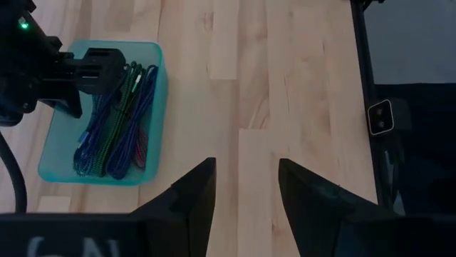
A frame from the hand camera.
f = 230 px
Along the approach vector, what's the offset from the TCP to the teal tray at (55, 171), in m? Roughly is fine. 0.18 metres from the fingertips.
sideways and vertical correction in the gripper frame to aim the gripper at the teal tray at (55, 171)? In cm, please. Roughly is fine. Shift 25 centimetres to the left and 11 centimetres down.
